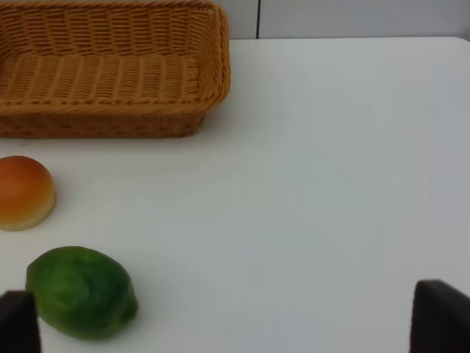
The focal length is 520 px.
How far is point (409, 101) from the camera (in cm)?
57.2
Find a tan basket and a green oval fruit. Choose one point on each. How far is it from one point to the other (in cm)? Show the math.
Tan basket: pixel (27, 69), depth ≈ 60.4 cm
Green oval fruit: pixel (83, 292), depth ≈ 35.5 cm
Offset in the image plane ≈ 23.8 cm
Depth offset = 60.4 - 35.5 = 24.9 cm
Total distance = √(offset in the image plane² + depth offset²) = √(23.8² + 24.9²) = 34.4 cm
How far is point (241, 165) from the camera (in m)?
0.512
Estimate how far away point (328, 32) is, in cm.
65.7
